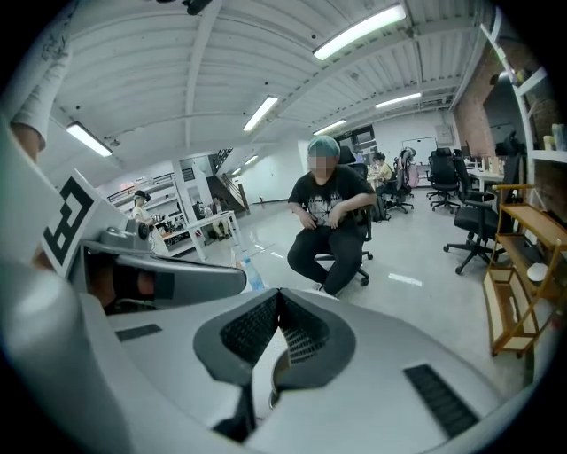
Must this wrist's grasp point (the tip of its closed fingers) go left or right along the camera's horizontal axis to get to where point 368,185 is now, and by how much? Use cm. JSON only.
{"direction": "right", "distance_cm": 57.4}

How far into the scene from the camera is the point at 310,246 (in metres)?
0.963

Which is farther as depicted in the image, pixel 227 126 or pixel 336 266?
pixel 227 126

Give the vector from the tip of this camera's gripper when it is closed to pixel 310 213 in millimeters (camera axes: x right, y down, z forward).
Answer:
(236, -143, 936)

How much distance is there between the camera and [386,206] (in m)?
2.467

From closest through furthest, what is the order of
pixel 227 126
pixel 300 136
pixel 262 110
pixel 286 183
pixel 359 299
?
pixel 359 299 → pixel 262 110 → pixel 227 126 → pixel 300 136 → pixel 286 183

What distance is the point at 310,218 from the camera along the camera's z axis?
97.5cm

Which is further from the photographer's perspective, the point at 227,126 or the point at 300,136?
the point at 300,136

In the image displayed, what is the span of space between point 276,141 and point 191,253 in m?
4.578

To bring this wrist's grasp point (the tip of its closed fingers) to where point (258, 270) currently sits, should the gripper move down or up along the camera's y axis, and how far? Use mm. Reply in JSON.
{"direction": "down", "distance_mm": 561}

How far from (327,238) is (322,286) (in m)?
0.380

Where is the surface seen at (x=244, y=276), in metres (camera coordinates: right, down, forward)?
(-0.034, 0.047, 0.116)

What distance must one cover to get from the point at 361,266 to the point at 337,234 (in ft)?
2.188

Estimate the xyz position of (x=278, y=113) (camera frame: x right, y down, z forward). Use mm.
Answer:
(-70, -2607, 2615)

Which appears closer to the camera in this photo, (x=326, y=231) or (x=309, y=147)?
(x=309, y=147)

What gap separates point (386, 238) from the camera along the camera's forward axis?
1548mm

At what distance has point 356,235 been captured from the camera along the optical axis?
856 millimetres

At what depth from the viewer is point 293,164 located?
449.9 cm

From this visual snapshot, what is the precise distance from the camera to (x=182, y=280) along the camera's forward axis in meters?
0.078

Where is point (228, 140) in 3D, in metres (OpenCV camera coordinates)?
(-1.647, -2.590, 3.556)

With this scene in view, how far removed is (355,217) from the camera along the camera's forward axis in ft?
3.120

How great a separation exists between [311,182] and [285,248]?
1.392 metres

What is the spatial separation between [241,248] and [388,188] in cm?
318.4

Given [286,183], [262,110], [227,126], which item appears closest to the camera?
[262,110]

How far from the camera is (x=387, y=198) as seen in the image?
2.514 metres

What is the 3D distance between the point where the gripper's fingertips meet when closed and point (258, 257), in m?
2.056

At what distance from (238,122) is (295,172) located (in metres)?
2.468
